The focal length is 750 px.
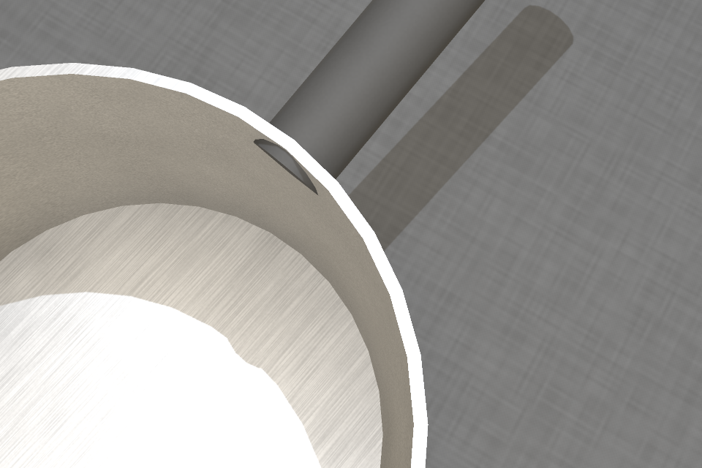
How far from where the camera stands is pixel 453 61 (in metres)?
0.290

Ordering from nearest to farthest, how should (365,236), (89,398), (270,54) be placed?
(365,236) < (89,398) < (270,54)

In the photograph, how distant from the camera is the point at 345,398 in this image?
0.821ft

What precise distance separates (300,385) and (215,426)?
3.1 cm

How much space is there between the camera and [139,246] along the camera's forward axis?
0.869ft

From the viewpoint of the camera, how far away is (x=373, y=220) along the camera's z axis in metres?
0.272

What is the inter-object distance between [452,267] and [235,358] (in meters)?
0.082

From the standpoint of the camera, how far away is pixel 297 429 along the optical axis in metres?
0.248

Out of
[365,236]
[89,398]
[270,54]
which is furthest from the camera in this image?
[270,54]

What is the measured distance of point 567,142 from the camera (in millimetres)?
281

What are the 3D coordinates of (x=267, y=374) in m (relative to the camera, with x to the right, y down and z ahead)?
(-0.028, 0.047, 0.253)

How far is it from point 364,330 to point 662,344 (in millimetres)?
105

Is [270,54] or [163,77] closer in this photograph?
[163,77]

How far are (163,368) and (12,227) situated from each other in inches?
2.72

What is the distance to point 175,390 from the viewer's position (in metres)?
0.251

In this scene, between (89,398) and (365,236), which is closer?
(365,236)

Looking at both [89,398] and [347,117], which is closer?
[347,117]

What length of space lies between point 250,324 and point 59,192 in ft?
0.251

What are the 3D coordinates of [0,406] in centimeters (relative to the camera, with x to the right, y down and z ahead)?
(-11.6, 5.7, 24.9)

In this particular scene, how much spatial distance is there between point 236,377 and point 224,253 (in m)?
0.044

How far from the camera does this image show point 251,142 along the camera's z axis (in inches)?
7.47

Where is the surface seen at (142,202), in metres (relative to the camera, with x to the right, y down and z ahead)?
(-0.074, -0.011, 0.268)

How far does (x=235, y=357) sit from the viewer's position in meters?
0.254
